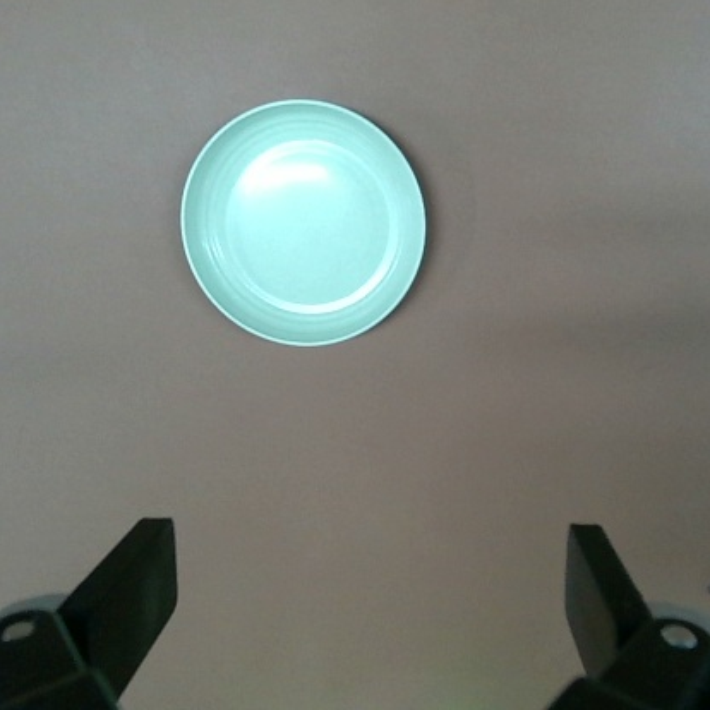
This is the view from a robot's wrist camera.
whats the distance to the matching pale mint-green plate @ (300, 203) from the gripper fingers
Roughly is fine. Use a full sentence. The fingertips are 17 inches from the matching pale mint-green plate.
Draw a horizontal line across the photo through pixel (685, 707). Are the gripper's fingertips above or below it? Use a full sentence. In the photo, the gripper's fingertips are above pixel (685, 707).
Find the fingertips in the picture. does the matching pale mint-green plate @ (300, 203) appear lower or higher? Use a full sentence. In the picture, the matching pale mint-green plate @ (300, 203) appears higher than the fingertips.
